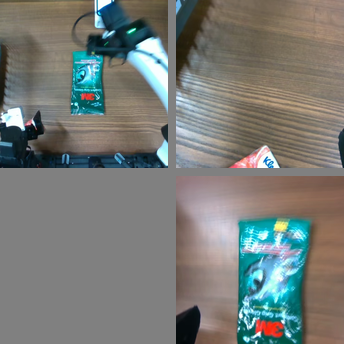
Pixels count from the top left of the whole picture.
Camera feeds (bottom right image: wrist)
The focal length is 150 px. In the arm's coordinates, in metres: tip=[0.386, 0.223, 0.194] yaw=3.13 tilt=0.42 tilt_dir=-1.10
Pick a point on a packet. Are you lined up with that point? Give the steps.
Packet: at (274, 278)
Where the gripper would land: (294, 272)
Gap right in the picture: about -0.039 m
Gap up in the picture: about -0.012 m
Picture right, in the arm's axes = (cos(yaw), sin(yaw)) = (cos(3.13), sin(3.13)) = (-1.000, 0.012)
Picture up, in the arm's axes = (-sin(yaw), cos(yaw)) = (-0.012, -1.000)
Move = gap right * picture right + gap up * picture up = -0.039 * (-1.000, 0.012) + (-0.012) * (-0.012, -1.000) = (0.039, 0.012) m
Goal = tip + move = (0.386, 0.223) + (0.039, 0.012) = (0.425, 0.235) m
Distance to move = sqrt(0.039^2 + 0.012^2) = 0.041 m
Lined up (within 0.02 m)? 0.041 >= 0.02, so no
